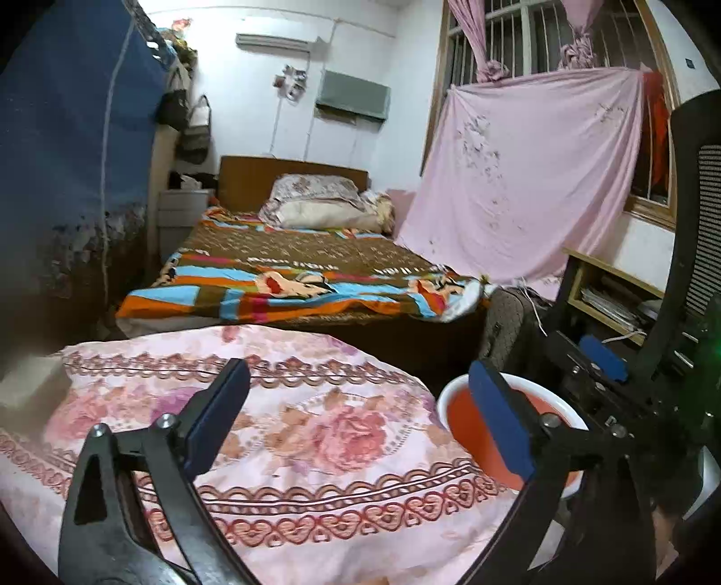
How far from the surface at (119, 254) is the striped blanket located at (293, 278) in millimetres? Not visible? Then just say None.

977 mm.

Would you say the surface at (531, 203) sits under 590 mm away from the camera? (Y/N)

N.

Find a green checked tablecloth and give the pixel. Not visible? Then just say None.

None

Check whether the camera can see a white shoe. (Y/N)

N.

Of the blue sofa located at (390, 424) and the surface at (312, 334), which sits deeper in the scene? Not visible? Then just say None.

None

